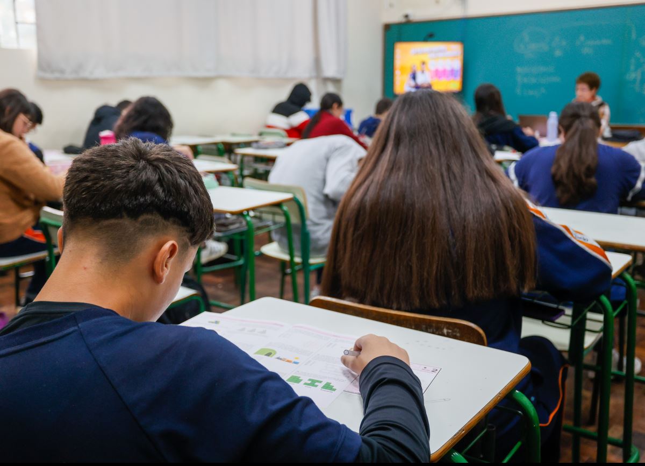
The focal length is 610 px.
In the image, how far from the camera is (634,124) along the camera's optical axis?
7184mm

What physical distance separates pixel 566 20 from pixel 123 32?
5.21 m

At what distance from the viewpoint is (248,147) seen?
19.5ft

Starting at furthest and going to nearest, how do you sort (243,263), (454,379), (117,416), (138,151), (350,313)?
(243,263)
(350,313)
(454,379)
(138,151)
(117,416)

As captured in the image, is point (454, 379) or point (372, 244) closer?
point (454, 379)

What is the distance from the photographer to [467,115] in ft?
5.09

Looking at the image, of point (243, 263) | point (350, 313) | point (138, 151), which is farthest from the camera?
point (243, 263)

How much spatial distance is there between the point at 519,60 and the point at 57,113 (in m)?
5.61

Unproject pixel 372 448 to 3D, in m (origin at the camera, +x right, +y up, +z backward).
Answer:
(0.06, -0.26, -0.73)

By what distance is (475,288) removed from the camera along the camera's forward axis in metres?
1.40

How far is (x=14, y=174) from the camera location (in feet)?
8.77

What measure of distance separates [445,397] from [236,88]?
6.89 meters

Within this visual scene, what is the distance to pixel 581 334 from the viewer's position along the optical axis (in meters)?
1.85

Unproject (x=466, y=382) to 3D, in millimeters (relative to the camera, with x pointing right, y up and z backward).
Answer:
(251, -261, -1063)

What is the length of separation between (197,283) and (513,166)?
1656 millimetres

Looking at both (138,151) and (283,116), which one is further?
(283,116)

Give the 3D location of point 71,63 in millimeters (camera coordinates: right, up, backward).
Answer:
(-2357, 1586, -5730)

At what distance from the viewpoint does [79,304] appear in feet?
2.29

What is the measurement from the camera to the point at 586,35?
24.2 ft

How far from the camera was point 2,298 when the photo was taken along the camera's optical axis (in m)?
3.73

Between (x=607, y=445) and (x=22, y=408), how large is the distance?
70.6 inches

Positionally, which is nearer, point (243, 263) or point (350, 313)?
point (350, 313)

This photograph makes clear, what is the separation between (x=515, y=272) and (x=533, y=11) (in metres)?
7.29
